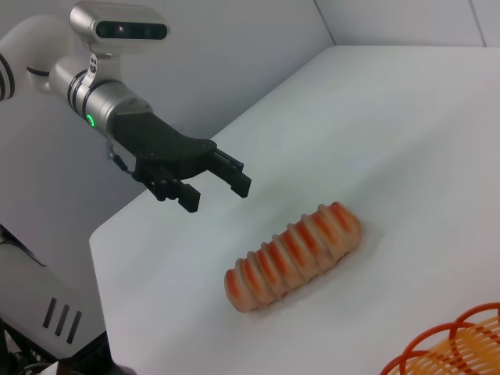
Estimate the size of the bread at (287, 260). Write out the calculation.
Actual span ≈ 14.0 cm
Endpoints: (229, 299), (354, 216)
Span in the image = √((354 − 229)² + (299 − 216)²) = 150 px
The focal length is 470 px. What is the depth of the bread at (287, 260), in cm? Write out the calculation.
Depth = focal length × actual span ÷ span in the image = 470 × 14.0 ÷ 150 = 43.9 cm
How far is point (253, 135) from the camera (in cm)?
80.1
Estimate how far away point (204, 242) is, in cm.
60.9
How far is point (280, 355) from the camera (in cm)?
39.2
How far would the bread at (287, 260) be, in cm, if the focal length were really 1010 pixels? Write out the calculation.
Depth = focal length × actual span ÷ span in the image = 1010 × 14.0 ÷ 150 = 94.3 cm
